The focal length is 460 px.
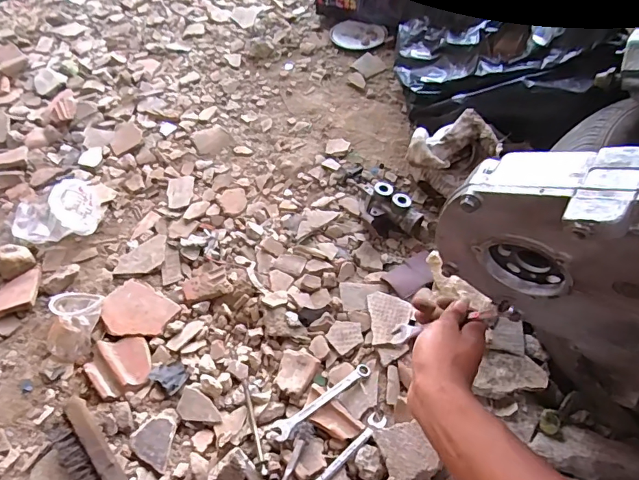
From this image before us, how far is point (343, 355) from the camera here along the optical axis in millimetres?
659

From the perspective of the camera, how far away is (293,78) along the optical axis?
1.063 m

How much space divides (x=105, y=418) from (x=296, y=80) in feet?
2.585

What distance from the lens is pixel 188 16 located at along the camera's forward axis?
1.214 m

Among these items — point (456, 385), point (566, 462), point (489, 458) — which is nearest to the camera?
point (489, 458)

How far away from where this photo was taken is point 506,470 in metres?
0.319

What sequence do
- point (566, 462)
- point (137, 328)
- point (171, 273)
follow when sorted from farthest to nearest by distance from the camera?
point (171, 273) > point (137, 328) > point (566, 462)

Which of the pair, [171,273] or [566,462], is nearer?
[566,462]

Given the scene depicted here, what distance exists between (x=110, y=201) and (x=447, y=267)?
63.8 centimetres

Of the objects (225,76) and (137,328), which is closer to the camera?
(137,328)

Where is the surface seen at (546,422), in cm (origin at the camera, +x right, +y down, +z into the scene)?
(28.6, 23.0, 57.9)

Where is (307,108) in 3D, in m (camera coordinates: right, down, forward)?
(-0.026, -0.288, 1.001)

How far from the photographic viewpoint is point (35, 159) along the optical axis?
90.9 cm

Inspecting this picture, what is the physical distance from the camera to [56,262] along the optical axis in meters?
0.767

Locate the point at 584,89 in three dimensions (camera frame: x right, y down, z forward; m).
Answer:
(0.432, -0.245, 0.746)

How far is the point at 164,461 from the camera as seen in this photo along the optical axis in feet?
1.887

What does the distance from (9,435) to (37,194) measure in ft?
1.465

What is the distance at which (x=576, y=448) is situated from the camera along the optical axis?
0.561 meters

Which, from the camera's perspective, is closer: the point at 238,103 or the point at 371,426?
the point at 371,426

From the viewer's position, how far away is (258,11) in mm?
1225

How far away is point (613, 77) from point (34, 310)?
33.63 inches

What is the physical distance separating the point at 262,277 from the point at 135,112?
52.1cm

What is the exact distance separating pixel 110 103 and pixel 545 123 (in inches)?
34.46
